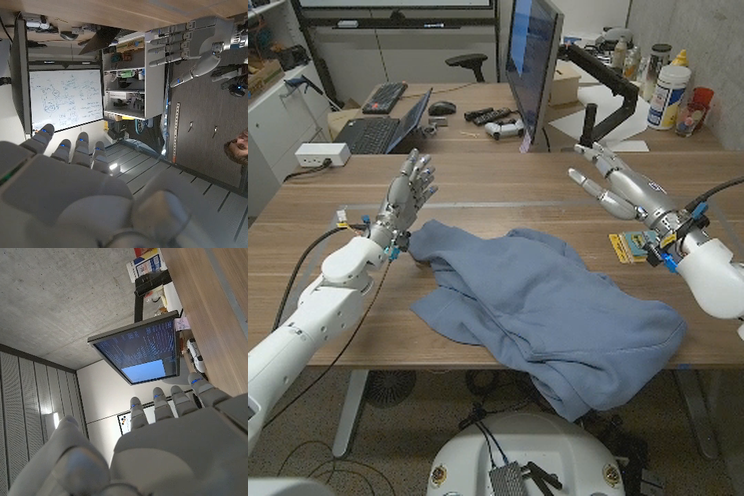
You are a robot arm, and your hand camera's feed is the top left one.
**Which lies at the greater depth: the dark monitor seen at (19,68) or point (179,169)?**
point (179,169)

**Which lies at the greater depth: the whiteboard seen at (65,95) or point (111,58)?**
point (111,58)

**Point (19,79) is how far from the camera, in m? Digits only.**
0.540

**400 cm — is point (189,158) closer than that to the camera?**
Yes

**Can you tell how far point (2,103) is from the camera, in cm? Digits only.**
179.5

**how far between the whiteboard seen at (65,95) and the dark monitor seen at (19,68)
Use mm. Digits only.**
1531

